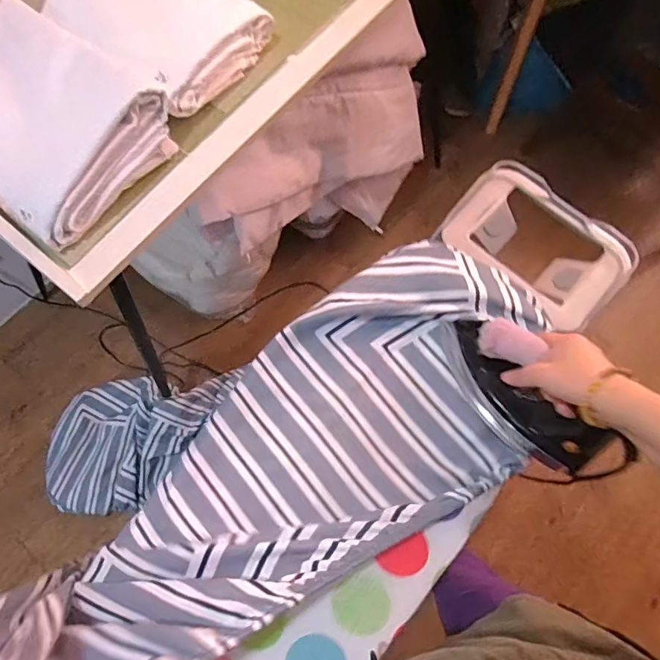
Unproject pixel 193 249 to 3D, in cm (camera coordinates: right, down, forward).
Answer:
(-33.7, -19.3, 112.7)

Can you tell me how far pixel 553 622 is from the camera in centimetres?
46.3

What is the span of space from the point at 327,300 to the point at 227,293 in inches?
26.74

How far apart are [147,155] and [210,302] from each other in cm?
68.2

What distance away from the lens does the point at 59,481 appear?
106.5 cm

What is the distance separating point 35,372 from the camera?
1235 millimetres

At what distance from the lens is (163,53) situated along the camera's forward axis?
60.4 cm

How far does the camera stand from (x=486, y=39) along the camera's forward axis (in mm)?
1462

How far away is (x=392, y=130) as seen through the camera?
112.2 centimetres

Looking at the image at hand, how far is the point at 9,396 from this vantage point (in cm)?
127.1

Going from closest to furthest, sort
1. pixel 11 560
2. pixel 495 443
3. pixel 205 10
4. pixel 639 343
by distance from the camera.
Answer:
pixel 495 443
pixel 205 10
pixel 11 560
pixel 639 343

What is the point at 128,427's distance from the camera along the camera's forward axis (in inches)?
43.95

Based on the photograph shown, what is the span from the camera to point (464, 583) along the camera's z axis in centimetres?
72.4

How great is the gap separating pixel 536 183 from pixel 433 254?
19.6 cm

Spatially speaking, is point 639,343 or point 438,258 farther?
point 639,343

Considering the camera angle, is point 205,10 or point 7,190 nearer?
point 7,190

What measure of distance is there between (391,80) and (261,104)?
461 mm

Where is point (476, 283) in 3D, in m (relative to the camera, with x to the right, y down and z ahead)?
(0.194, -0.059, 0.651)

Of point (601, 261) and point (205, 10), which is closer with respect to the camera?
point (205, 10)

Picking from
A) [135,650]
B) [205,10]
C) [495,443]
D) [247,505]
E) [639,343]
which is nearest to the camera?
[135,650]

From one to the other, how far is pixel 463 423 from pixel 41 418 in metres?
1.189

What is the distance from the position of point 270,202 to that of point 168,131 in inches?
14.97

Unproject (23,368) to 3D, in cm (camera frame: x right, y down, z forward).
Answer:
(-87.1, 11.0, 123.0)
